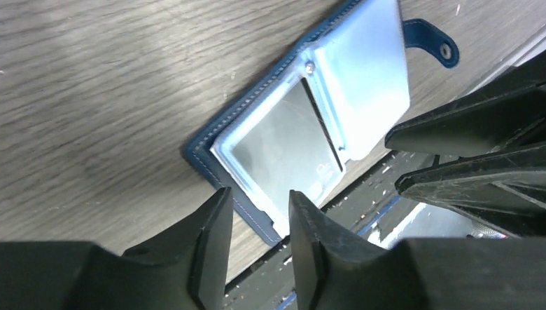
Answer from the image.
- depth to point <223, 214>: 0.12m
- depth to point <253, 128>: 0.15m
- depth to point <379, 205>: 0.30m
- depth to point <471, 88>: 0.34m
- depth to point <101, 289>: 0.04m
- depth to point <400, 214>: 0.34m
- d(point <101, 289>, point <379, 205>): 0.29m
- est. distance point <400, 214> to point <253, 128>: 0.26m
